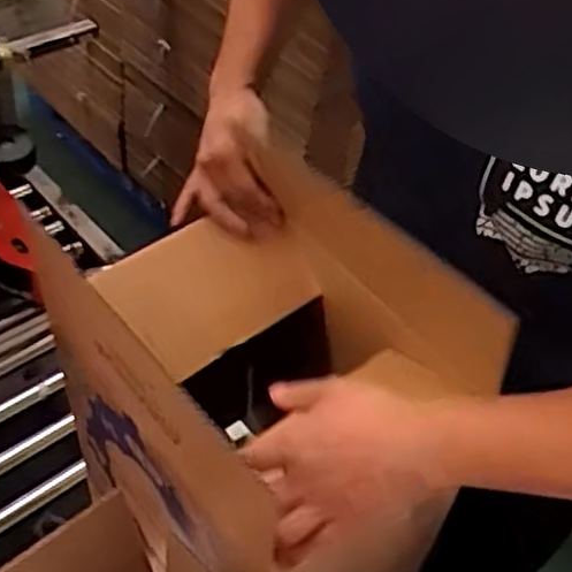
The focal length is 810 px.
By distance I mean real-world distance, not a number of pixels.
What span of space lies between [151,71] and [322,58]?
0.560 metres

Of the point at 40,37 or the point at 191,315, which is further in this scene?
the point at 40,37

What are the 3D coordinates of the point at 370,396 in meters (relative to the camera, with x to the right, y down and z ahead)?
(0.057, 0.076, 0.559)

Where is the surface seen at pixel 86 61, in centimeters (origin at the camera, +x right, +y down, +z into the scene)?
(-48.1, -54.2, 193.7)

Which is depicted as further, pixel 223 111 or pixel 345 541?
pixel 223 111

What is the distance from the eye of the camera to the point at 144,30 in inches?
67.91

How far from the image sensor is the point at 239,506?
0.603 metres

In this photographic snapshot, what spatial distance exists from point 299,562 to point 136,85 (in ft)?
4.953

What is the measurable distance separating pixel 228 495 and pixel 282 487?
1.81 inches

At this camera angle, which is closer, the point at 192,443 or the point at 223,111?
the point at 192,443

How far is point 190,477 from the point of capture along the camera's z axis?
63.4 centimetres

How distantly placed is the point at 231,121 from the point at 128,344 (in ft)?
1.000

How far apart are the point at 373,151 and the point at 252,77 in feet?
0.492

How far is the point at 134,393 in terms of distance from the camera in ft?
2.081

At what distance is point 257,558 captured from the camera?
0.607 metres

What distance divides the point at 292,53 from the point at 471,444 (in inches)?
38.58

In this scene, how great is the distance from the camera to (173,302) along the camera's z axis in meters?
0.799

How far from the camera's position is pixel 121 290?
0.794 meters

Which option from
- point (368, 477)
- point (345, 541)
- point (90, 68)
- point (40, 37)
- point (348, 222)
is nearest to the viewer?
point (368, 477)

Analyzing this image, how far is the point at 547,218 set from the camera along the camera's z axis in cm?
56.8

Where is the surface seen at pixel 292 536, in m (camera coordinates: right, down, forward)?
(0.005, 0.183, 0.591)

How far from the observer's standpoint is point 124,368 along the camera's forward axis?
626 millimetres

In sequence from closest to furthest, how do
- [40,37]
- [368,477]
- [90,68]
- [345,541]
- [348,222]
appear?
[368,477] → [345,541] → [348,222] → [40,37] → [90,68]
